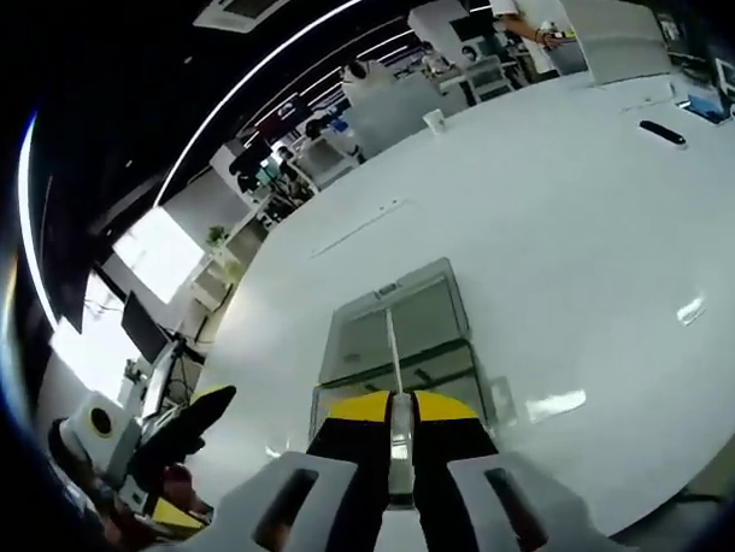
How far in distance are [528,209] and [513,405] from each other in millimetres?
254

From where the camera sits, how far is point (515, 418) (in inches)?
5.86

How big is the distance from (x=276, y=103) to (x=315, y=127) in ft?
11.88

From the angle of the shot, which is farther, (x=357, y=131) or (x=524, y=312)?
(x=357, y=131)

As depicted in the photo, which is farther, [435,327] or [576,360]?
[435,327]

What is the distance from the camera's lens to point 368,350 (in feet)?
0.86

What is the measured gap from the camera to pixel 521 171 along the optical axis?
1.130 ft

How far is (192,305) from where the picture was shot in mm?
3851

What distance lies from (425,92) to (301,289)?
3.489 feet

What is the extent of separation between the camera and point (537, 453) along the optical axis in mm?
118

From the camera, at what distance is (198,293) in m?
3.88

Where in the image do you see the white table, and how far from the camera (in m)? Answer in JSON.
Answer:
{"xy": [566, 227], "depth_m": 0.224}

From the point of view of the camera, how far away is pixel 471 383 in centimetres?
19.2

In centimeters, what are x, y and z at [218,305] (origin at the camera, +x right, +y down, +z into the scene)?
(-273.0, 52.2, 403.9)

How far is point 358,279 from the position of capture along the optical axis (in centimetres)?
42.1

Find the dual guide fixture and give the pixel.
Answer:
(399, 342)

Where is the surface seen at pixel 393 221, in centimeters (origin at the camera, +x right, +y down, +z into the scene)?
(5.0, -10.7, 48.4)

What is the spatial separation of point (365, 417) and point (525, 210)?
1.066 feet

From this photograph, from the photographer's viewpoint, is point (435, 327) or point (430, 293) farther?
point (430, 293)
